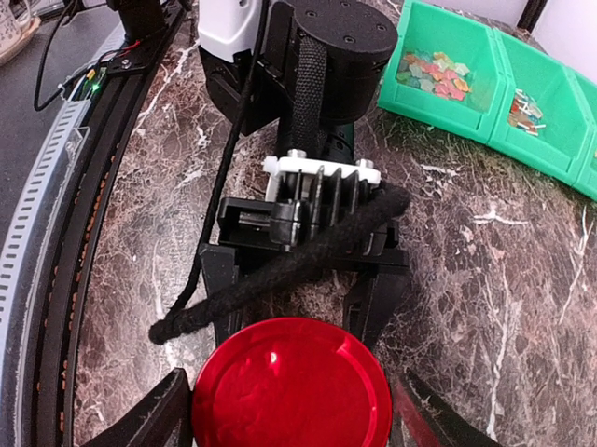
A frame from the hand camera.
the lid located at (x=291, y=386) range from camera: 88mm
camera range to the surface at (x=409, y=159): 292mm
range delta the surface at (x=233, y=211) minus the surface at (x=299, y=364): 79mm
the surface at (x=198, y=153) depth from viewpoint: 292mm
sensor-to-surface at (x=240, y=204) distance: 167mm
